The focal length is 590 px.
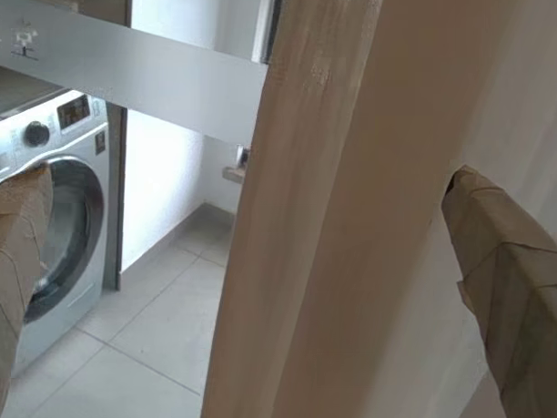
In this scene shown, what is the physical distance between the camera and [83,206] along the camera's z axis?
155.7 cm

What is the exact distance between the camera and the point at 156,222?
2.026 meters

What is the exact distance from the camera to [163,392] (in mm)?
1654

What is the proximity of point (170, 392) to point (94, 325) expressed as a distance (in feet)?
1.127

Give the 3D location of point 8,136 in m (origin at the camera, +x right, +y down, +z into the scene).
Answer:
(-0.598, -0.160, 1.247)

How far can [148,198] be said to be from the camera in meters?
1.921

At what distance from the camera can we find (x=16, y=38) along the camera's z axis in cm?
52.1

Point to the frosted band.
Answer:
[8, 47]

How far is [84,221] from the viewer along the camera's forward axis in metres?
1.588

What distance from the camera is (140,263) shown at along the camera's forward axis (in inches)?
80.81

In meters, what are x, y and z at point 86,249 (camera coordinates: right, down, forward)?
(-0.547, 0.120, 1.622)

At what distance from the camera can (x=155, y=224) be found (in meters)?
2.017

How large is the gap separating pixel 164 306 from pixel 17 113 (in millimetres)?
872
